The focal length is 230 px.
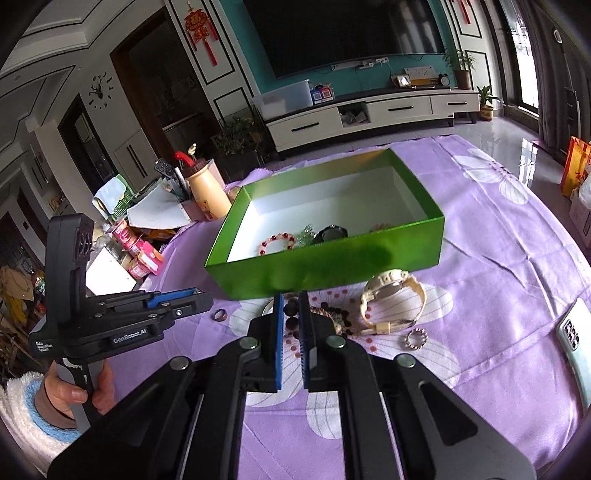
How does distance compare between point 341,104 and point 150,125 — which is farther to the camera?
point 150,125

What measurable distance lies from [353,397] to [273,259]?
19.4 cm

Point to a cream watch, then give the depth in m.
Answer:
[393, 299], 0.225 m

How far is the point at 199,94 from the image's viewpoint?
9.596 ft

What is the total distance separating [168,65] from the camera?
8.215ft

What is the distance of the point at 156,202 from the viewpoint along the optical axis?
1.727 ft

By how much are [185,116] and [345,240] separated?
4.058 metres

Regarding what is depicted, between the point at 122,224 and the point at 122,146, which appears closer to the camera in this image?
the point at 122,224

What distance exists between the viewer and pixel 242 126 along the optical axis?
181.7 cm

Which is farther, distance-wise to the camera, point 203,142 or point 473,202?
point 203,142

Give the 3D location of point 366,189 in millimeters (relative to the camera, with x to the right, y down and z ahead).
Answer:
(135, -92, 390)

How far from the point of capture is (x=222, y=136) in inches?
72.00

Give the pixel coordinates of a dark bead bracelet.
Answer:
(292, 314)

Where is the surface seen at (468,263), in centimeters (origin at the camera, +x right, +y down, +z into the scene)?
(21.4, 2.7, 21.2)

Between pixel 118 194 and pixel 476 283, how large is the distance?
0.857 m

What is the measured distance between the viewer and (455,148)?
0.409 m

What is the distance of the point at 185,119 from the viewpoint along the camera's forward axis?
2.948 m

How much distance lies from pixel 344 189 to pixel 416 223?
0.217m

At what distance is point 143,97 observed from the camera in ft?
6.285
